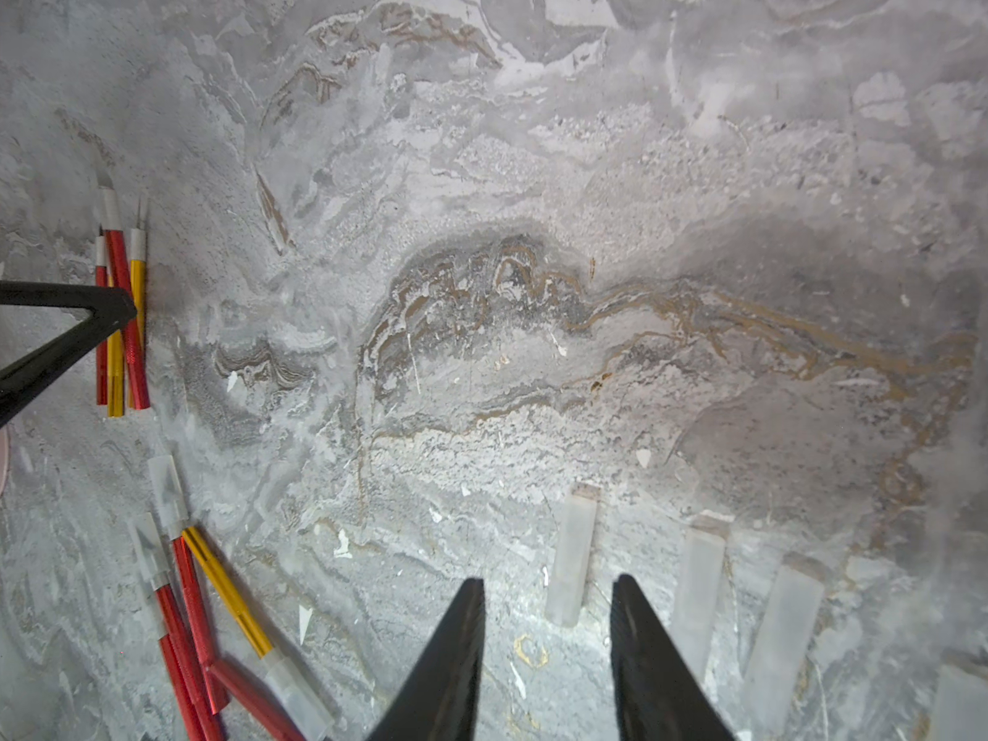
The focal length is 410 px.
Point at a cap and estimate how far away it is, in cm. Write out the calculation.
Location: (162, 467)
Opposite edges: (158, 456), (179, 536)
Span in the image = √((179 - 158)² + (536 - 456)²) = 83 px
Actual span ≈ 5.0 cm
Distance from the camera = focal length × actual span / span in the image = 410 × 5.0 / 83 = 24.7 cm
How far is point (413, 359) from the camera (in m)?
0.19
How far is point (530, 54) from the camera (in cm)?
17.0
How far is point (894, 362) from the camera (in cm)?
12.0
